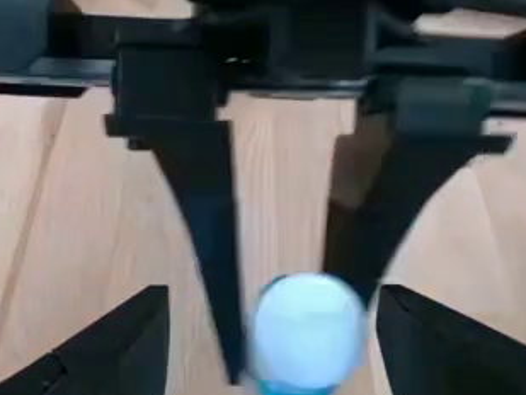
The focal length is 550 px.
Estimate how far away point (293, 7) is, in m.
0.11
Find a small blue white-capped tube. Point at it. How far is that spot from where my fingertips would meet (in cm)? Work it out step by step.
Where the fingertips would meet: at (274, 306), depth ≈ 10.9 cm
Small blue white-capped tube: at (310, 320), depth ≈ 10.7 cm
Ahead = object depth - fingertip depth = 10.7 - 10.9 = -0.2 cm
Right of the fingertips ≈ 0.7 cm
Down from the fingertips ≈ 0.3 cm
Straight-line distance = √(ahead² + right² + down²) = √((-0.2)² + 0.7² + 0.3²) = 0.8 cm
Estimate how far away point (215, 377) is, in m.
0.27
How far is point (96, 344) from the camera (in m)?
0.08
